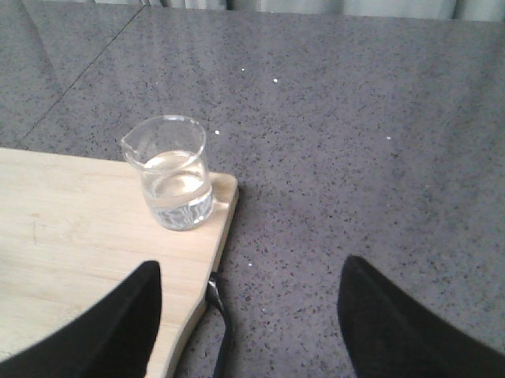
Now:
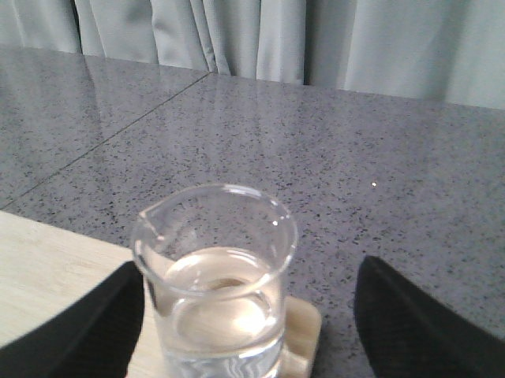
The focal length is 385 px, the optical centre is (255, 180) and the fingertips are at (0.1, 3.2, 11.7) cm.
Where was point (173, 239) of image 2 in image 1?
[143, 152]
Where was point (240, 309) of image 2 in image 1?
[184, 182]
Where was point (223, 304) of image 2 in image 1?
[173, 180]
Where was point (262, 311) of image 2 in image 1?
[196, 180]
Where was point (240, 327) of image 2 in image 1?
[186, 190]
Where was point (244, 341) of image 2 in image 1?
[189, 196]
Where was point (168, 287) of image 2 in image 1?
[147, 172]
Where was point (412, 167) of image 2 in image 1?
[306, 77]
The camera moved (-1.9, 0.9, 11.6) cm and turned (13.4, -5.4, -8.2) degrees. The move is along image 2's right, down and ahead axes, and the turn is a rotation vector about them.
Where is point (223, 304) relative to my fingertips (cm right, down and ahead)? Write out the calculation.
Match in image 1: (173, 180)
Lens distortion: small
With the camera's turn undone = (173, 180) rotated by (-13.4, 5.4, 8.2) degrees = (203, 261)
Shift in y = 261 - 304 = -43 px
Pixels from centre = 261 - 180 = 81 px
Depth = (focal length × move down - pixels from centre × move ahead) / shift = (385 × 0.9 - 81 × 11.6) / (-43) = (346.5 - 939.6) / (-43) = -593.1 / (-43) = 13.8 cm
Right of the camera = (x - centre x) × depth / focal length = (223 - 255) × 13.8 / 385 = -1.1 cm
Down from the camera = (y - centre y) × depth / focal length = (304 - 180) × 13.8 / 385 = 4.4 cm
From the fingertips = (right, down, depth) - fingertips = (-1.1, 4.4, 13.8) - (0.1, 3.2, 11.7) = (-1.2, 1.2, 2.1) cm
Is that point where the fingertips would close? no
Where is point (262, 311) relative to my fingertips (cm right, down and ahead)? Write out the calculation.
Match in image 1: (196, 180)
Lens distortion: small
With the camera's turn undone = (196, 180) rotated by (-13.4, 5.4, 8.2) degrees = (226, 265)
Shift in y = 265 - 311 = -46 px
Pixels from centre = 265 - 180 = 85 px
Depth = (focal length × move down - pixels from centre × move ahead) / shift = (385 × 0.9 - 85 × 11.6) / (-46) = (346.5 - 986) / (-46) = -639.5 / (-46) = 13.9 cm
Right of the camera = (x - centre x) × depth / focal length = (262 - 255) × 13.9 / 385 = 0.3 cm
Down from the camera = (y - centre y) × depth / focal length = (311 - 180) × 13.9 / 385 = 4.7 cm
From the fingertips = (right, down, depth) - fingertips = (0.3, 4.7, 13.9) - (0.1, 3.2, 11.7) = (0.2, 1.5, 2.2) cm
Is that point where the fingertips would close? no
